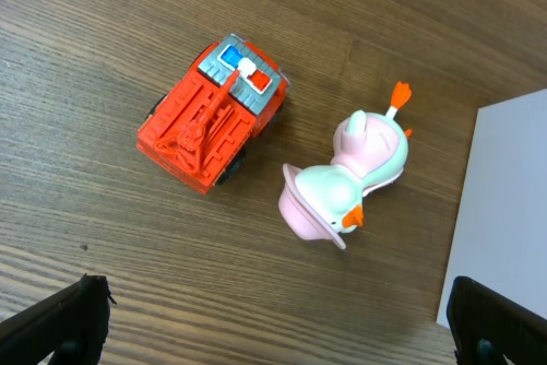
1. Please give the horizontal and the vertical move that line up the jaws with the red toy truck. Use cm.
Left: 3.1 centimeters, up: 2.1 centimeters
